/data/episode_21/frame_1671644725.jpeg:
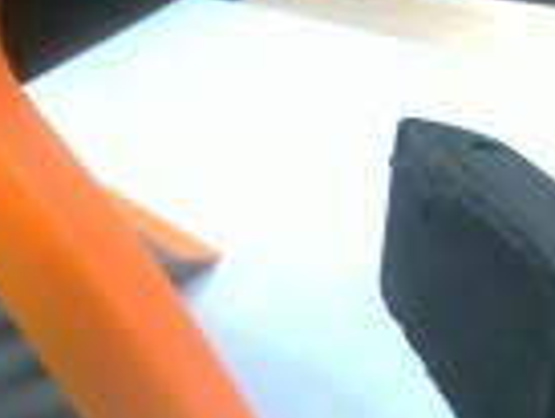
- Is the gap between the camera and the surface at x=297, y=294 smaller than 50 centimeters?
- yep
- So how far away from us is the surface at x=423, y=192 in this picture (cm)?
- ~9.3 centimeters
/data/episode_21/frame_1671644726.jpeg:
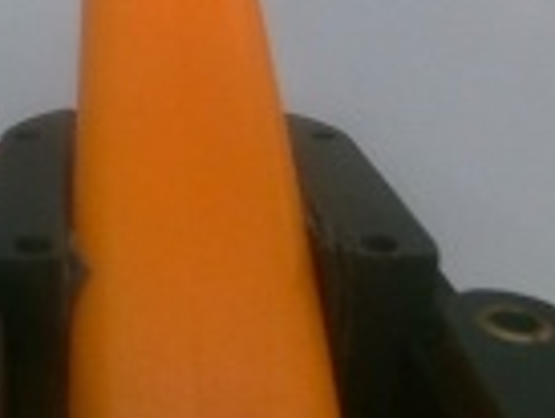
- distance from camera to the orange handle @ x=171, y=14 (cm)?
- ~8.2 centimeters
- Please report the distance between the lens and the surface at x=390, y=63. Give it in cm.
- ~21.0 centimeters
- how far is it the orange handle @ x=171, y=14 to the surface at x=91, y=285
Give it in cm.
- ~2.6 centimeters
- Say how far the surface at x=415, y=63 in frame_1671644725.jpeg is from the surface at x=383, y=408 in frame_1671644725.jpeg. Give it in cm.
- ~23.1 centimeters
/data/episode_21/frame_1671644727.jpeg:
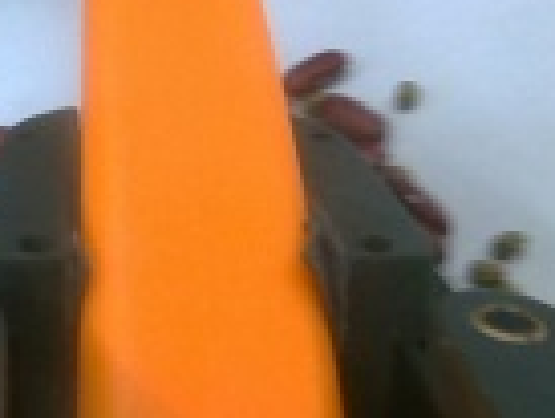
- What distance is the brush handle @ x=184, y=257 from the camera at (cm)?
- ~7.9 centimeters
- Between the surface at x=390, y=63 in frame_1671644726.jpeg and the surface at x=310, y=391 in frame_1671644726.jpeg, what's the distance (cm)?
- ~14.6 centimeters
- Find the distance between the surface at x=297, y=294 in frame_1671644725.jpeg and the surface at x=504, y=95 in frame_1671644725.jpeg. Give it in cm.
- ~15.6 centimeters
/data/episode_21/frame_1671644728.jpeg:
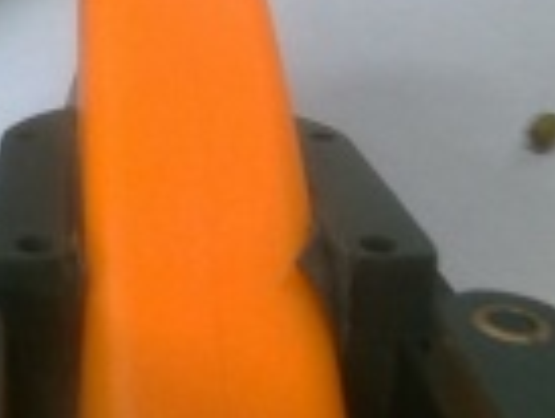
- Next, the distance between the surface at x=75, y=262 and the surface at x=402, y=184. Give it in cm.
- ~8.7 centimeters
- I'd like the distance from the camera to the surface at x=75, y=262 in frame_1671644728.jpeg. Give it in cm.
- ~7.3 centimeters
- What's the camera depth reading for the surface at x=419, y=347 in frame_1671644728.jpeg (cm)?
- ~7.9 centimeters
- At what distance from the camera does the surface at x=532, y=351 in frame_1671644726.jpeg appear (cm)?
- ~7.3 centimeters
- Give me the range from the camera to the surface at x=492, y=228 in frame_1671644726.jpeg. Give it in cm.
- ~18.5 centimeters
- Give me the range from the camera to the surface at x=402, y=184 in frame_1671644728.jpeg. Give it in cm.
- ~15.1 centimeters
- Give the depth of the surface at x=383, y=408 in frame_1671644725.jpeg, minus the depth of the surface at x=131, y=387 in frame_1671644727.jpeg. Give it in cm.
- 22.5 centimeters
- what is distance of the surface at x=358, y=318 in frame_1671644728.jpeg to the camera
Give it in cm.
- ~7.8 centimeters
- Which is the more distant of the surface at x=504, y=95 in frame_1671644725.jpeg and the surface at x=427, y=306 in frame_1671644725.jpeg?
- the surface at x=504, y=95 in frame_1671644725.jpeg
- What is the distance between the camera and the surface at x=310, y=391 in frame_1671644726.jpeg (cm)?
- ~7.3 centimeters
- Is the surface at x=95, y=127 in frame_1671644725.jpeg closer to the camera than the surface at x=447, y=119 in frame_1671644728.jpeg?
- nope
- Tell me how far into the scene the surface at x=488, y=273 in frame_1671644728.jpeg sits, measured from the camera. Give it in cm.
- ~13.8 centimeters
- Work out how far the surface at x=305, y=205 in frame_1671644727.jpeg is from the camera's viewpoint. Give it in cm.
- ~8.6 centimeters
